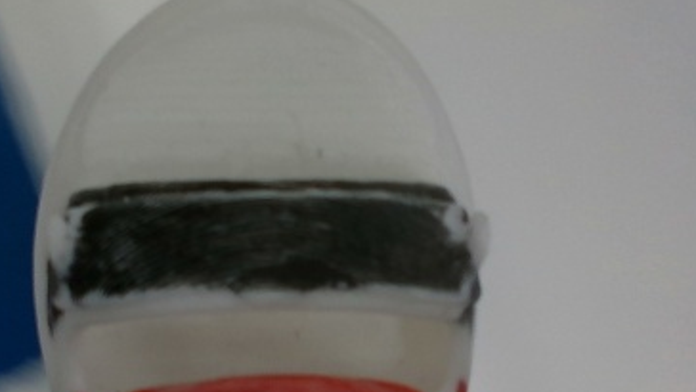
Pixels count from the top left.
[request] Estimate how far from the lens the spot at pixel (528, 327) is.
[reply] 9.6 inches.
[request] Checking: how far is the spot at pixel (530, 239) from the spot at pixel (528, 327)?
[reply] 1.0 inches.
[request] Where along the depth axis is the spot at pixel (291, 326), counting from the camera?
[reply] 3.4 inches.
